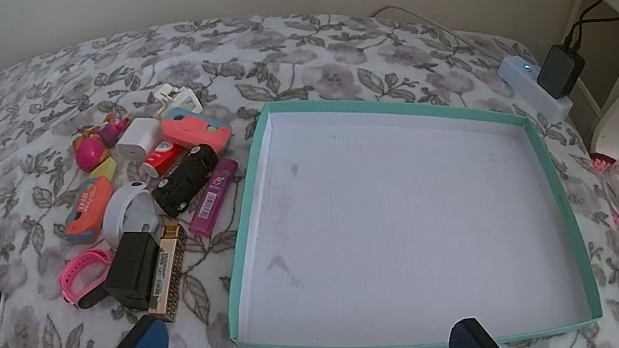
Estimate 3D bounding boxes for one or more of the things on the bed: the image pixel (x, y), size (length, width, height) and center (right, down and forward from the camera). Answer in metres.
- black box: [129, 279]; [0.055, 0.032, 0.040]; [-0.134, 0.074, 0.233] m

